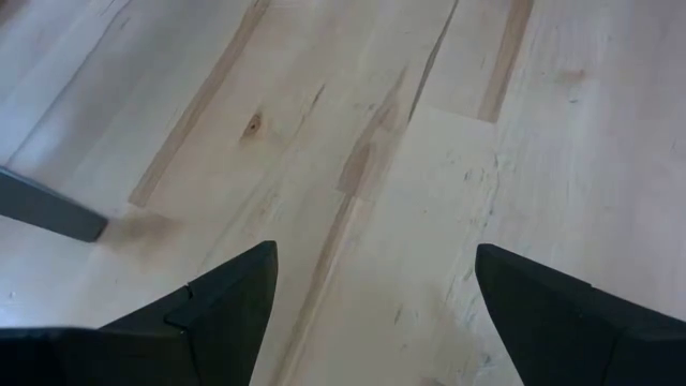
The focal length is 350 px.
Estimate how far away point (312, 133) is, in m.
0.192
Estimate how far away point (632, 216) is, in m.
0.155
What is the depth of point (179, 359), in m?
0.056
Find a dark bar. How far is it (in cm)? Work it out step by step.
Location: (32, 204)
Opposite edges: (39, 226), (55, 192)
Span in pixels = √((55 - 39)² + (226 - 192)²) = 38 px
True span ≈ 1.7 cm
Distance = focal length · true span / span in pixels = 350 · 1.7 / 38 = 15.7 cm
